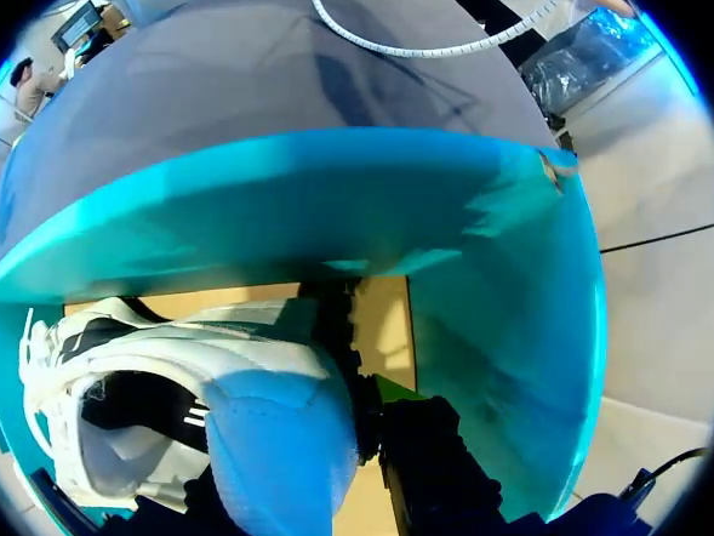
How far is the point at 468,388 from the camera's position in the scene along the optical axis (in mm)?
93

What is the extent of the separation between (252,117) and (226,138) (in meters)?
0.030

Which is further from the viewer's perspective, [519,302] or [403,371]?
[403,371]

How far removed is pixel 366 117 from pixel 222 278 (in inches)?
6.74

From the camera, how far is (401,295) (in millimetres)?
171

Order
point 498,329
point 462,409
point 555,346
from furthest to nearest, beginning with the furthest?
point 462,409 > point 498,329 > point 555,346

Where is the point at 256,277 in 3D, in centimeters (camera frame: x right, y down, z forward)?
(-5.4, 0.5, 13.0)

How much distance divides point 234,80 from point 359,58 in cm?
13.1

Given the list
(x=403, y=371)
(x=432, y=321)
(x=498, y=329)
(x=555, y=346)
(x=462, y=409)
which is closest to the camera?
(x=555, y=346)

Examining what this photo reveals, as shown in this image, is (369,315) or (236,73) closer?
(369,315)

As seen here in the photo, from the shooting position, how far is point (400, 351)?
0.166m

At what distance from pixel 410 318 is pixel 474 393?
0.277 feet

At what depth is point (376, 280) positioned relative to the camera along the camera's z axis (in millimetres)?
171

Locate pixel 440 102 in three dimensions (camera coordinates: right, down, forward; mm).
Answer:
(83, -162, 203)

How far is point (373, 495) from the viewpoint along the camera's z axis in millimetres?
147

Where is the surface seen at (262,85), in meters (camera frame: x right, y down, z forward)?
(-0.088, -0.178, 0.189)

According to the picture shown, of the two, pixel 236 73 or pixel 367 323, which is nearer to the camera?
pixel 367 323

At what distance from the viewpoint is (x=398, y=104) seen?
0.197 metres

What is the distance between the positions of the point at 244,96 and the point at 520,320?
26.5 cm

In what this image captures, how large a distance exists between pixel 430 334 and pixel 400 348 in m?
0.035

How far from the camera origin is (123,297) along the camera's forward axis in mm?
140

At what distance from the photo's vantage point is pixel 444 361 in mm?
119

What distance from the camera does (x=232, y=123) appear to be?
18.1 centimetres
